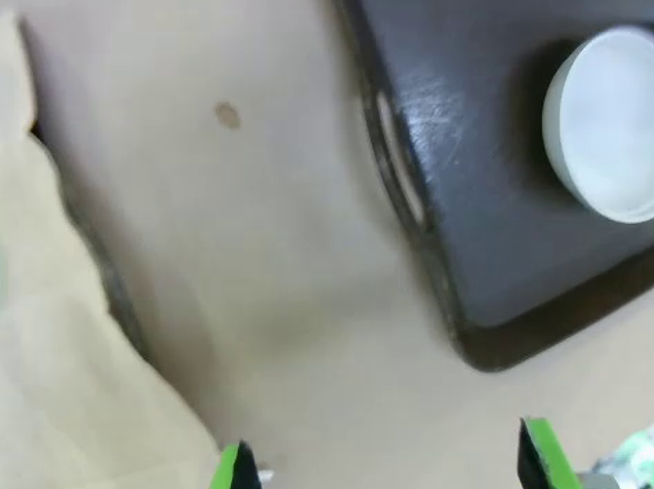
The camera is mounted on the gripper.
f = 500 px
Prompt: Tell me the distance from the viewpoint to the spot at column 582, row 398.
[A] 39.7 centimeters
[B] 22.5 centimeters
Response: A

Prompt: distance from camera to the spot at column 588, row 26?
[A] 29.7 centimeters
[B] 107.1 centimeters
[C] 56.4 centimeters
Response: A

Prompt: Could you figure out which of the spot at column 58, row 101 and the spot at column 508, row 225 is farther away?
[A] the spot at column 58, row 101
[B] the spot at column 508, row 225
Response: B

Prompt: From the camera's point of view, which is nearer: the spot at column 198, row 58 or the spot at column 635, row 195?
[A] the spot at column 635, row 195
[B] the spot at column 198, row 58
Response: B

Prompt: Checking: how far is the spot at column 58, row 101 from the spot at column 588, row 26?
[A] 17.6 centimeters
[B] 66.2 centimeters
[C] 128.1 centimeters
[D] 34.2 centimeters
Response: D

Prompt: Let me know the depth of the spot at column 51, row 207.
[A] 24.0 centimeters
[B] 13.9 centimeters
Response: A

